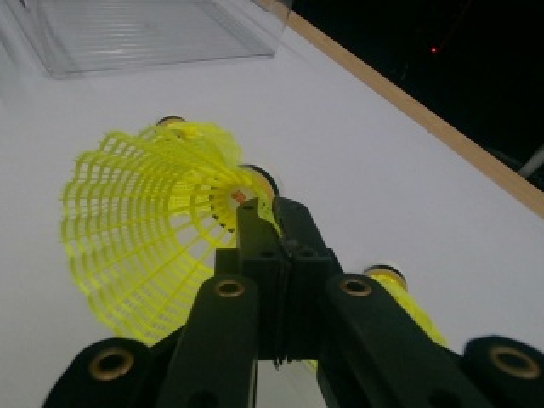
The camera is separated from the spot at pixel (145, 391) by 5.0 centimetres.
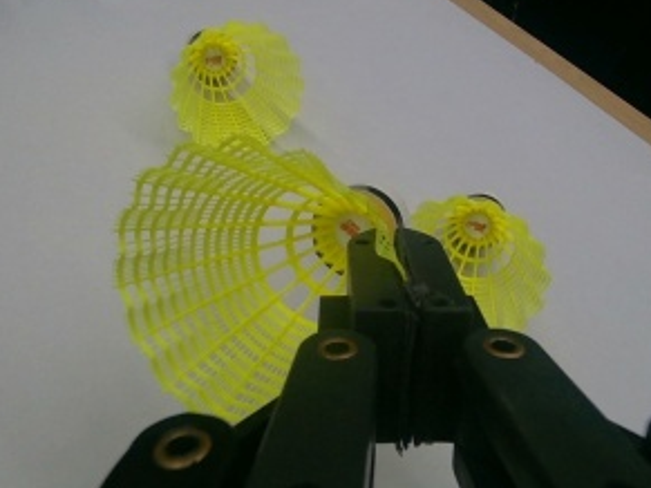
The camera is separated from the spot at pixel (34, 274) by 18.2 centimetres.
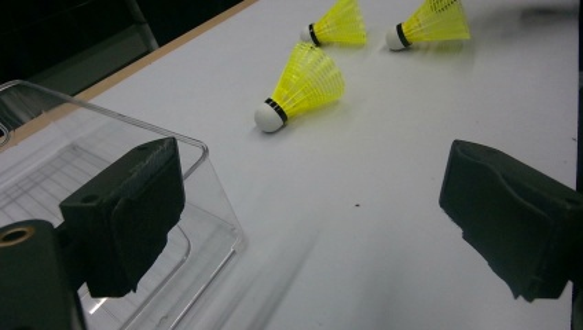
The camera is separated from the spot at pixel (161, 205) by 8.2 centimetres.
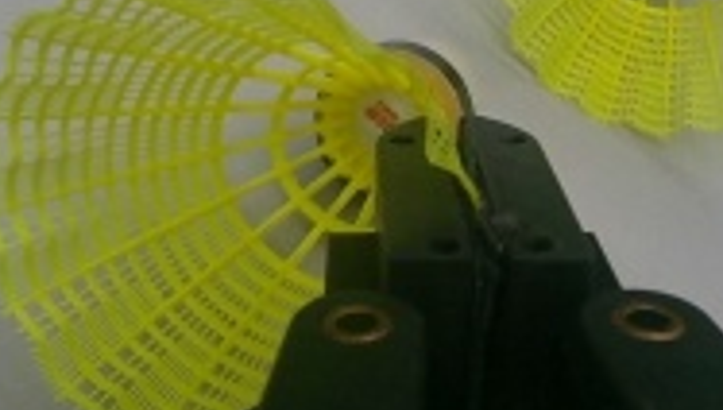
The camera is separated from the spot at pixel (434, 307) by 7.8 centimetres.
